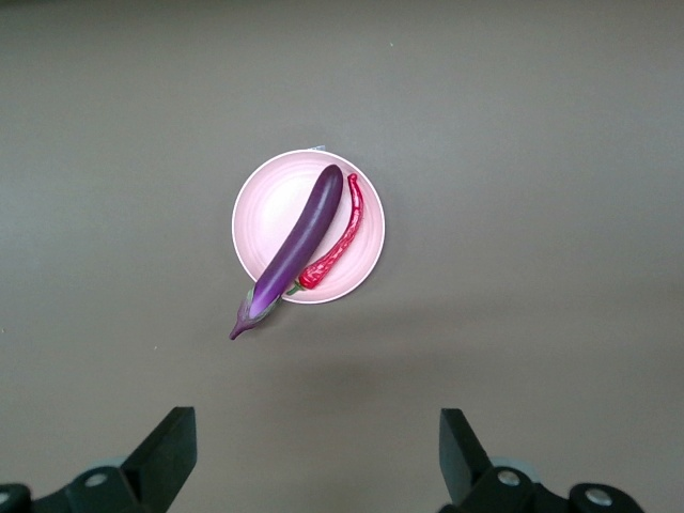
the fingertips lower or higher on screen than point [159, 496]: Higher.
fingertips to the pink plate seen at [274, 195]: 42.0 centimetres.
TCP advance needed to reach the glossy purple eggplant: 35.5 centimetres.
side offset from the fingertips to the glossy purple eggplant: Left by 4.0 centimetres.
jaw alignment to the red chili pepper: Left by 2.7 centimetres, then up by 1.5 centimetres.
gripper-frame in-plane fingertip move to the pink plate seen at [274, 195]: Left by 8.5 centimetres, then up by 11.5 centimetres.
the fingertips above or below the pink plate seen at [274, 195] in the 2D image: Below.
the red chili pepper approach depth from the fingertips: 37.7 centimetres.
